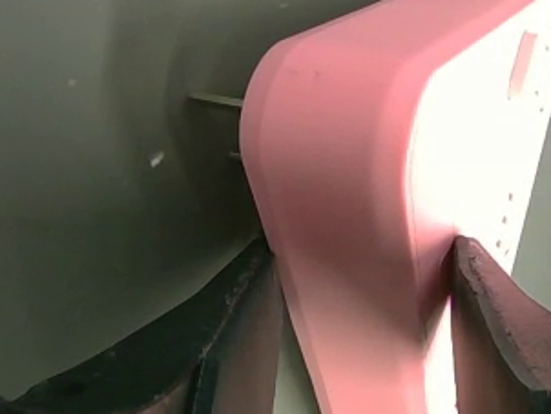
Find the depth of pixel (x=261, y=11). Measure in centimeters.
Approximately 14.9 centimeters.
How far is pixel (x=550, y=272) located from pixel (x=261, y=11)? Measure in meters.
Approximately 0.225 meters.
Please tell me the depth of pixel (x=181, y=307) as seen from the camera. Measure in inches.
Approximately 4.2 inches.
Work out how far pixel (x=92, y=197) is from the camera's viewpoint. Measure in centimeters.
Approximately 12.7 centimeters.
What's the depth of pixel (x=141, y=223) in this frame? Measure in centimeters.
Approximately 13.6 centimeters.
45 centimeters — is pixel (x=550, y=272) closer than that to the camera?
Yes.
